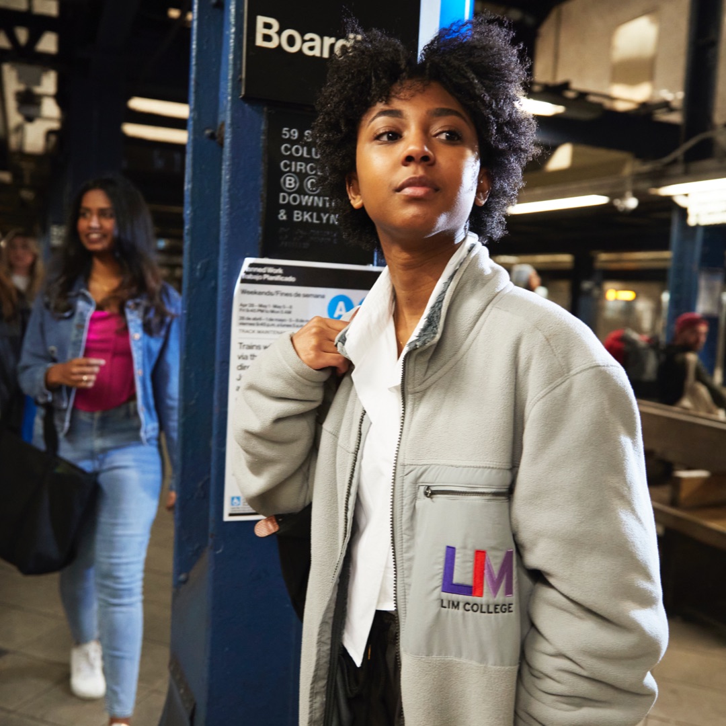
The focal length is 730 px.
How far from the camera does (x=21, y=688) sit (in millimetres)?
3043

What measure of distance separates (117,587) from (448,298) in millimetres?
1972

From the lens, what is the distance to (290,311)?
1.77 metres

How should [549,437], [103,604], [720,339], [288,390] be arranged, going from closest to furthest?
[549,437]
[288,390]
[103,604]
[720,339]

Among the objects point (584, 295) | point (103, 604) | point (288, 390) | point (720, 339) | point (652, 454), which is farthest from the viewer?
point (584, 295)

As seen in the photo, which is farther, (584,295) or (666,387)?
(584,295)

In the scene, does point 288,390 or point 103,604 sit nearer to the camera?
point 288,390

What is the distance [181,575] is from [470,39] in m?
1.52

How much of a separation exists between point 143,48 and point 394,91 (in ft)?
31.1

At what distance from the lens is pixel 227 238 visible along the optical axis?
1.73m

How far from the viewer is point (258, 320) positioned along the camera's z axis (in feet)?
5.73

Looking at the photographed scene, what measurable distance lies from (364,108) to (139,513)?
1.89m

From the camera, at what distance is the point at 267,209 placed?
69.2 inches

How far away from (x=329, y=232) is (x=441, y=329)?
0.74 meters

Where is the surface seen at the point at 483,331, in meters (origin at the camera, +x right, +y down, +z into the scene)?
(0.19, -0.05, 1.15)

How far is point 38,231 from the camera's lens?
2431cm

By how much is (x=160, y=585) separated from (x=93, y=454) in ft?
6.15

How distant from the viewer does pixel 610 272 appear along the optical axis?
1692cm

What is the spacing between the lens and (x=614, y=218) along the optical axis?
14.8 m

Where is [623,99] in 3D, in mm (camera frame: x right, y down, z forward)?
(3661, -3699, 10297)

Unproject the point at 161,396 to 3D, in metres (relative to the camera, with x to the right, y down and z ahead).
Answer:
(-0.78, 0.13, 2.83)

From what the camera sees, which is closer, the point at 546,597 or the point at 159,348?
the point at 546,597

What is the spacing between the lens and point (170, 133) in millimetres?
13930
